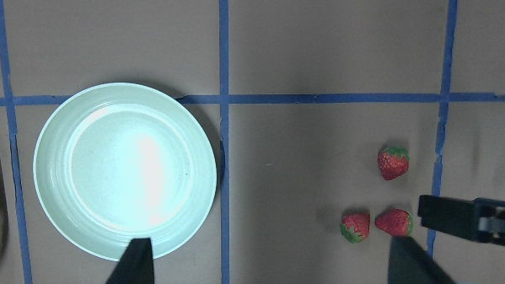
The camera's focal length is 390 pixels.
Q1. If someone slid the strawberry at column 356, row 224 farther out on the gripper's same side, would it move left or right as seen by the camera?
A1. right

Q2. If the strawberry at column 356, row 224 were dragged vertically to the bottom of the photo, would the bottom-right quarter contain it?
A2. yes

